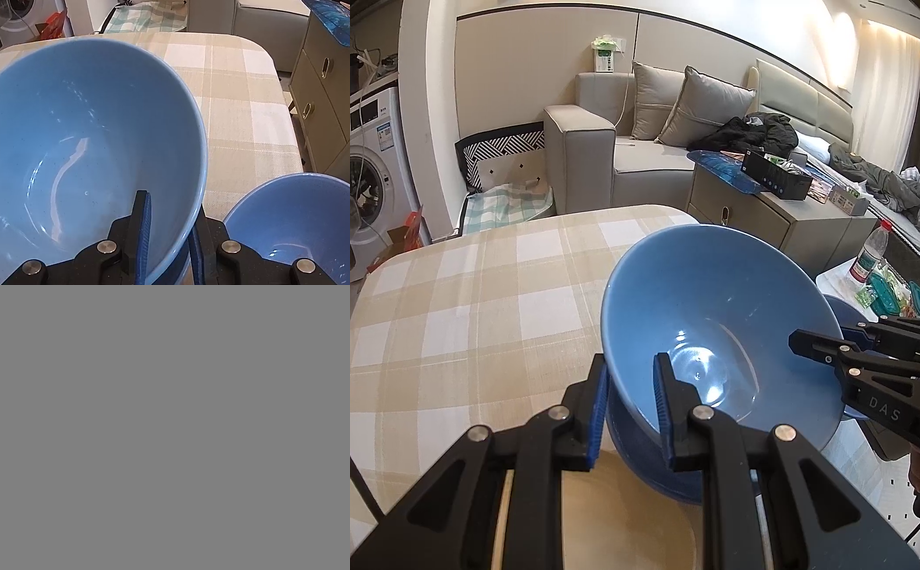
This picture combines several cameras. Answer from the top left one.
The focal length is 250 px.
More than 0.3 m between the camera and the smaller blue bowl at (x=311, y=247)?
no
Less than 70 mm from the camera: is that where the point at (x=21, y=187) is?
no
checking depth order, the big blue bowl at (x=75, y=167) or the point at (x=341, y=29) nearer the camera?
the big blue bowl at (x=75, y=167)
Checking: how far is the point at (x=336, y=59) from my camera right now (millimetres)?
501 mm
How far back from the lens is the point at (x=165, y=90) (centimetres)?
14.1 cm
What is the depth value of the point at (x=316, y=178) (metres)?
0.181 m
